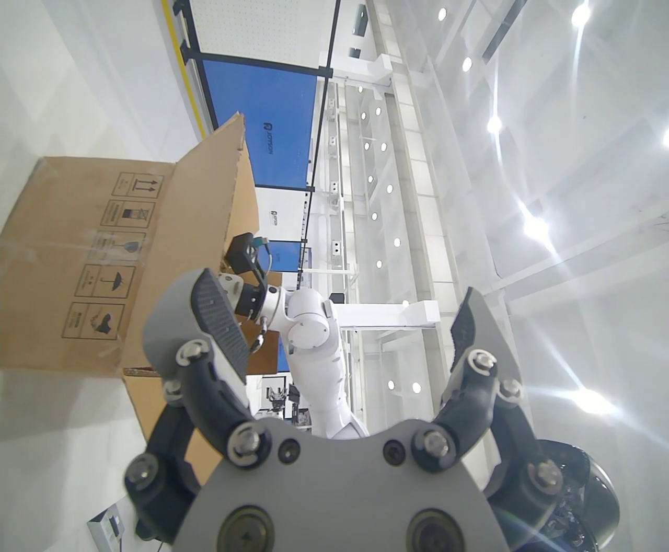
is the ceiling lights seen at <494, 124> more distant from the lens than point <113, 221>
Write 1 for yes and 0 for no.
1
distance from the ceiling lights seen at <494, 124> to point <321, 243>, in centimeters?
477cm
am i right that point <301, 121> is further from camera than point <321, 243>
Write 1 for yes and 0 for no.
0
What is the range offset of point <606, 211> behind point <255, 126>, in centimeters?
47cm
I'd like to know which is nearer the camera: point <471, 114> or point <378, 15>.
Point <471, 114>
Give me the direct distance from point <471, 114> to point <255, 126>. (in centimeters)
443cm
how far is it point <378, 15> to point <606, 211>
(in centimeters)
764cm
